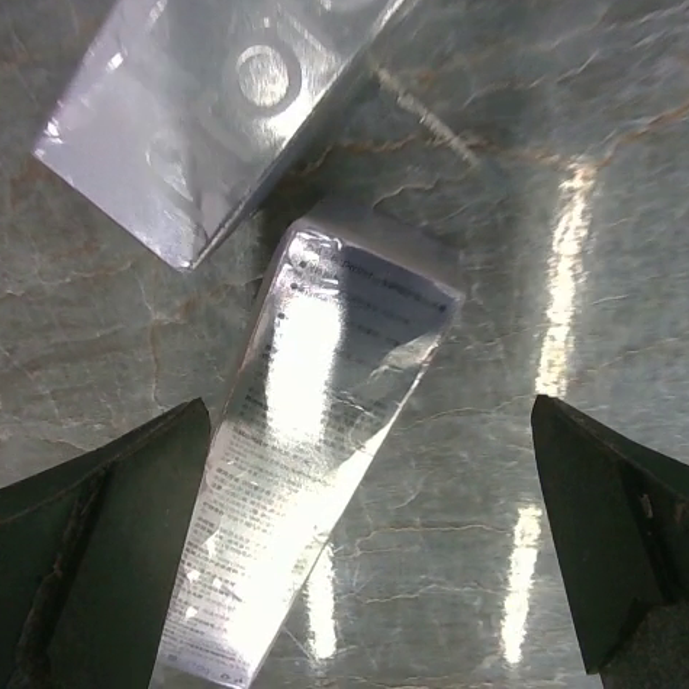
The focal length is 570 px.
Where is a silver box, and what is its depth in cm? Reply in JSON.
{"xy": [361, 298], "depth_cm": 13.7}
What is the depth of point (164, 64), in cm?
11.8
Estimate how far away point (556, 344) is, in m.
0.178
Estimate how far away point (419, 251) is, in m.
0.151
